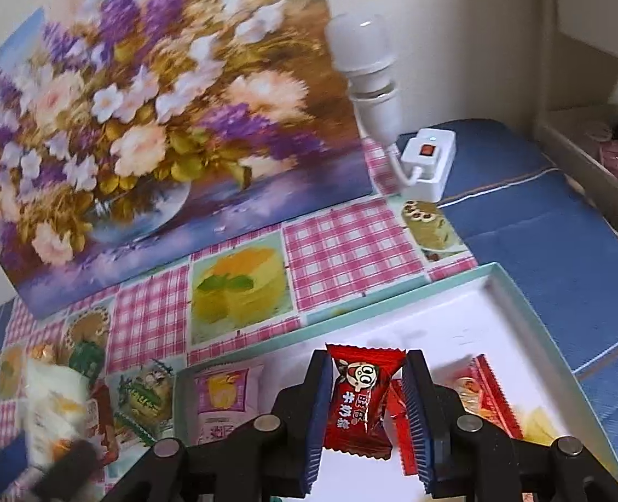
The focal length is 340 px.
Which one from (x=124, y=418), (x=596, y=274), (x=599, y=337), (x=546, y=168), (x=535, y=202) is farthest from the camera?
(x=546, y=168)

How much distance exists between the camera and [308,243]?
14.28 inches

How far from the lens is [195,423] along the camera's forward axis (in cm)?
22.4

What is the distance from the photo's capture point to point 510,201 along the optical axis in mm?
324

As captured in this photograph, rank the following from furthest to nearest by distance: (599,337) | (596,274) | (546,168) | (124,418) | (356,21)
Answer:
1. (546,168)
2. (124,418)
3. (596,274)
4. (599,337)
5. (356,21)

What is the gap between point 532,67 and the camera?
1.254 feet

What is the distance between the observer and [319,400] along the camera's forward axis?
0.091 m

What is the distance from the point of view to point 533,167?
1.155 ft

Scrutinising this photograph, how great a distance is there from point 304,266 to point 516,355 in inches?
8.54

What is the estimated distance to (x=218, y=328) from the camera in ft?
1.053

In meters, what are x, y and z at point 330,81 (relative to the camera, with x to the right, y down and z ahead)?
(0.017, -0.177, 0.321)

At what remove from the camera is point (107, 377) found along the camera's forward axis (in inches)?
12.57

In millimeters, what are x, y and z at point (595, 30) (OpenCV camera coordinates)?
(338, -293, 234)

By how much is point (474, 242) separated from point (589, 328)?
0.141 meters

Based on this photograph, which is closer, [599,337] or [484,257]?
[599,337]

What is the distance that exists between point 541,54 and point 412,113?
24.2 cm

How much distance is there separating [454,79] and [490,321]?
14.33 inches

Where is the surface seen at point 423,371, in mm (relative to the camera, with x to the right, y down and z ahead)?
(36, 39, 98)

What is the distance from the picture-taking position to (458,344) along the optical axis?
0.785 feet

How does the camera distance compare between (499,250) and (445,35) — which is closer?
(499,250)

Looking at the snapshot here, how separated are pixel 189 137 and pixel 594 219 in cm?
45.9

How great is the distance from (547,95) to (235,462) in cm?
57.5
